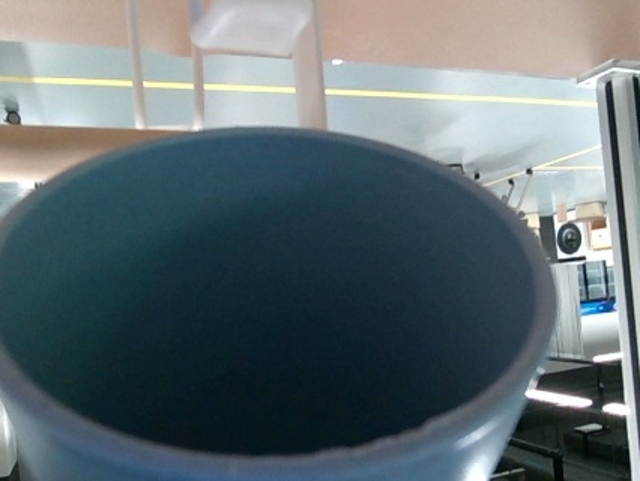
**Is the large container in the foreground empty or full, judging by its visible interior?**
Empty

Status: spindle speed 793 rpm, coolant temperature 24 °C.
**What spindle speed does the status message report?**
793 rpm

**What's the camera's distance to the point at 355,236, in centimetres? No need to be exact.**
14

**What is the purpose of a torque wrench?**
A torque wrench is used to tighten a fastener to a specified torque.

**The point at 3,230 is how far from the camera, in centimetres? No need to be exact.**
10

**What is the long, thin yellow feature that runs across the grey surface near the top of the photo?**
A yellow floor line

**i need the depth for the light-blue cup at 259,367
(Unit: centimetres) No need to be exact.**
16

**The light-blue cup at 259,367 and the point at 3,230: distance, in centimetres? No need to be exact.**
8

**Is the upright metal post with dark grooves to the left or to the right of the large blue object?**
Right

